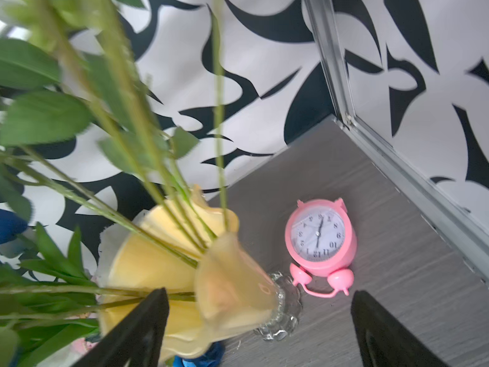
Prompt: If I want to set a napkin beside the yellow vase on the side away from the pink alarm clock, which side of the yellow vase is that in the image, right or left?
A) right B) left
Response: B)

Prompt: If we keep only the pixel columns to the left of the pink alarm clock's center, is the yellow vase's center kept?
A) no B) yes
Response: B)

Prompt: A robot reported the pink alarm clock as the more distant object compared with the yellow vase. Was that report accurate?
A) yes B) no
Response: A)

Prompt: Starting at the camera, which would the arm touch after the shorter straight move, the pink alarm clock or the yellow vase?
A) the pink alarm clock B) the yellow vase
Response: B)

